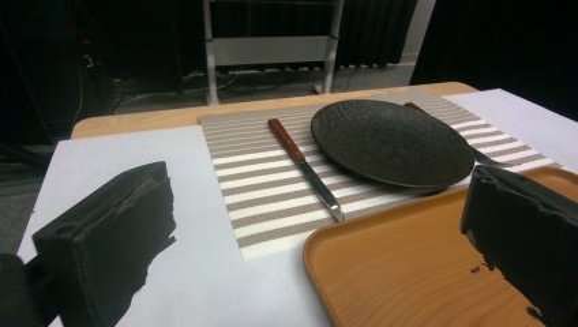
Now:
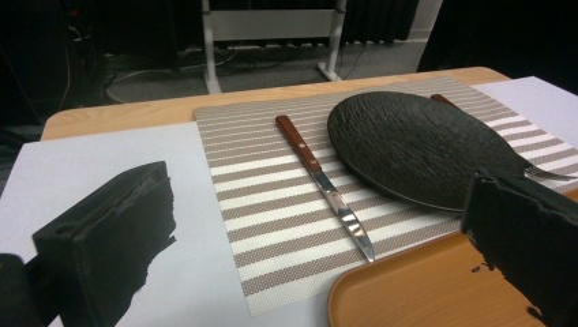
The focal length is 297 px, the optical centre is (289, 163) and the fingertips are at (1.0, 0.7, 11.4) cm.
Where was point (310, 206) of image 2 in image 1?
[294, 186]
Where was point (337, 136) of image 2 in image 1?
[319, 134]
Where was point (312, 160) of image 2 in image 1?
[297, 153]
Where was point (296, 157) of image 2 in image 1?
[284, 151]
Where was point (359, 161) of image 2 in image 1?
[337, 153]
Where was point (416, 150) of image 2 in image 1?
[387, 145]
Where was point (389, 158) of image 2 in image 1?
[363, 151]
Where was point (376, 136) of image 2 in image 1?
[353, 135]
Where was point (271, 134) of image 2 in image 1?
[264, 134]
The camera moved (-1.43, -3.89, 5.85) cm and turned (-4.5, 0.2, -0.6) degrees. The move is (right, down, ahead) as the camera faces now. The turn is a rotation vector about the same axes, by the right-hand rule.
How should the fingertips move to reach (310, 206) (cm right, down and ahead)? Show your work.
Match in image 1: (294, 186)
Lens distortion: small
Without the rotation = (294, 186) rotated by (4.5, -0.2, 0.6) degrees = (293, 163)
Disparity in y = 163 − 206 = -43 px
Pixels from centre = 163 − 163 = 0 px
Depth = (focal length × move down − pixels from centre × move ahead) ÷ disparity = (297 × (-3.89) − 0 × 5.85) ÷ (-43) = (-1155.33 − 0) ÷ (-43) = -1155.33 ÷ (-43) = 26.9 cm
Right of the camera = (x − centre x) × depth ÷ focal length = (310 − 289) × 26.9 ÷ 297 = 1.9 cm
Down from the camera = (y − centre y) × depth ÷ focal length = (206 − 163) × 26.9 ÷ 297 = 3.9 cm
Offset = (right, down, depth) − fingertips = (1.9, 3.9, 26.9) − (1.0, 0.7, 11.4) = (0.9, 3.2, 15.5) cm
If I closed now, would that point be between the fingertips? no
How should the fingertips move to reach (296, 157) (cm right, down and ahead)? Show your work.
Match in image 1: (284, 151)
Lens distortion: small
Without the rotation = (284, 151) rotated by (4.5, -0.2, 0.6) degrees = (283, 127)
Disparity in y = 127 − 157 = -30 px
Pixels from centre = 127 − 163 = -36 px
Depth = (focal length × move down − pixels from centre × move ahead) ÷ disparity = (297 × (-3.89) − (-36) × 5.85) ÷ (-30) = (-1155.33 − (-210.6)) ÷ (-30) = -944.73 ÷ (-30) = 31.5 cm
Right of the camera = (x − centre x) × depth ÷ focal length = (296 − 289) × 31.5 ÷ 297 = 0.7 cm
Down from the camera = (y − centre y) × depth ÷ focal length = (157 − 163) × 31.5 ÷ 297 = -0.6 cm
Offset = (right, down, depth) − fingertips = (0.7, -0.6, 31.5) − (1.0, 0.7, 11.4) = (-0.3, -1.3, 20.1) cm
If I closed now, would that point be between the fingertips? no
